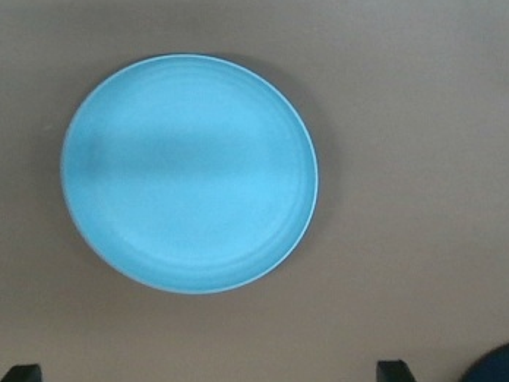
Question: Would you mind estimating how wide the blue plate at (189, 164) is, in cm?
Answer: 20.2

Question: Report the depth value at the blue plate at (189, 164). In cm, please.
Answer: 45.9

